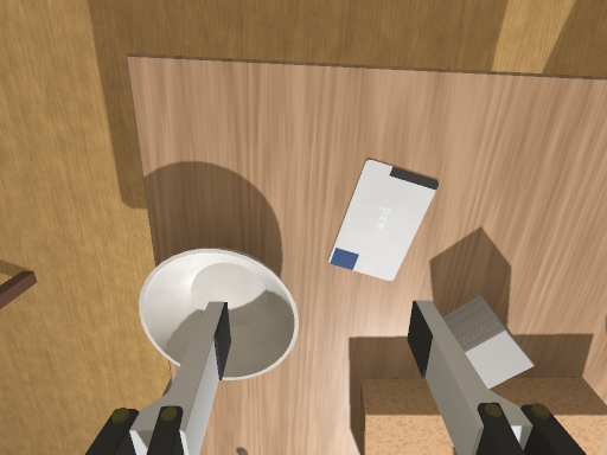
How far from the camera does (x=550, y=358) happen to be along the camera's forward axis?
0.30 m

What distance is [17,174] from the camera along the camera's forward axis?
1266mm

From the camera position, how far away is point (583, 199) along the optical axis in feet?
0.81

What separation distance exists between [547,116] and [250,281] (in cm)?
23.5

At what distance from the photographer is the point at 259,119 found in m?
0.24

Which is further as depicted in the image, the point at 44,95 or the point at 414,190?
the point at 44,95

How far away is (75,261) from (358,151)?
1499 millimetres

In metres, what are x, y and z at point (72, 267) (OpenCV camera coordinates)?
(-0.914, 0.157, 1.410)

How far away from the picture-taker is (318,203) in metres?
0.26

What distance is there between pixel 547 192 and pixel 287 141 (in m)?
0.18

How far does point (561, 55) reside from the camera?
1.03 meters

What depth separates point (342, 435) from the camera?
1.166ft

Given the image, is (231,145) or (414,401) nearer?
(231,145)

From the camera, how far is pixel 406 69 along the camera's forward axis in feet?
0.73

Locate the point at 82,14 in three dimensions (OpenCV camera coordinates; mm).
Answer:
(-655, -631, 1054)

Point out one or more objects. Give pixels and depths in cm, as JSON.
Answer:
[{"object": "bowl", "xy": [234, 283], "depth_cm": 28.5}, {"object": "box", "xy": [422, 430], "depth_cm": 29.4}, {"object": "block", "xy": [487, 343], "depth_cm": 24.9}, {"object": "card", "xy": [382, 219], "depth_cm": 26.1}]

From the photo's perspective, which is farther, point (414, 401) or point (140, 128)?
point (414, 401)

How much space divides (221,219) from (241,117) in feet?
0.25
